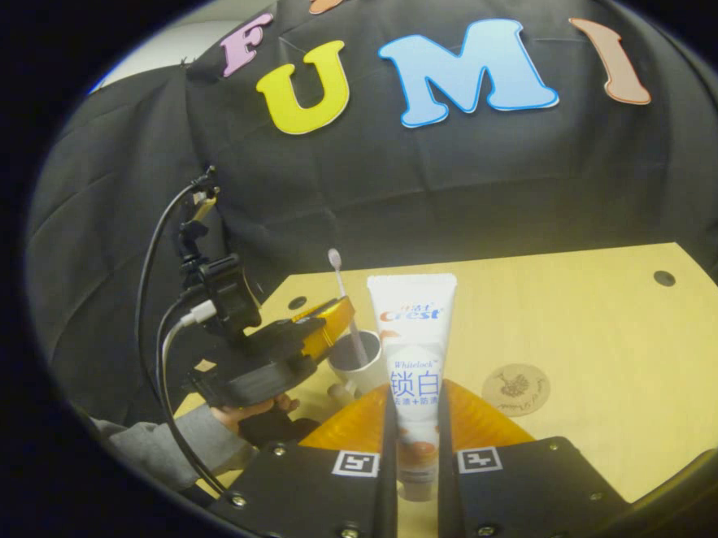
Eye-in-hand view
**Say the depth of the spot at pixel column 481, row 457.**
around 5.5 centimeters

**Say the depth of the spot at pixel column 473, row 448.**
around 6.6 centimeters

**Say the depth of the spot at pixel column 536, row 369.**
around 26.6 centimeters

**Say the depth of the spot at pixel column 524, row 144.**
around 41.0 centimeters

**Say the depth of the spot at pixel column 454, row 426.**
around 8.5 centimeters

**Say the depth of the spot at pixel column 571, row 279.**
around 37.7 centimeters

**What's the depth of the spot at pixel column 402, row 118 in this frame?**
around 52.9 centimeters

